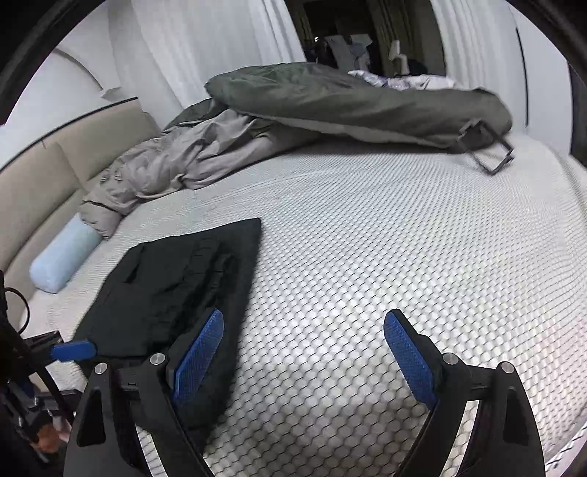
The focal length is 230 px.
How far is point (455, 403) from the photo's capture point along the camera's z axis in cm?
4.2

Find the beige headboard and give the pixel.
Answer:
[55, 176]

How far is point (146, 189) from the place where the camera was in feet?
2.154

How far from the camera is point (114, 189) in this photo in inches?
23.76

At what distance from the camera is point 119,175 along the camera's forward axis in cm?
62.7

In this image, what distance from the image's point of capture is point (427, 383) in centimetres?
5.6

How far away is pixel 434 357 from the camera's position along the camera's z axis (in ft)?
0.204

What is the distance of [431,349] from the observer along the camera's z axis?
0.220 feet

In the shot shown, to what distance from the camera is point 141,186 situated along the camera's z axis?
2.127ft

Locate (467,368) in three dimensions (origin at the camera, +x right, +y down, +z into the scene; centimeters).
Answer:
(5.8, 4.1, 5.3)

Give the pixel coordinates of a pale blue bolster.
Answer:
(62, 257)
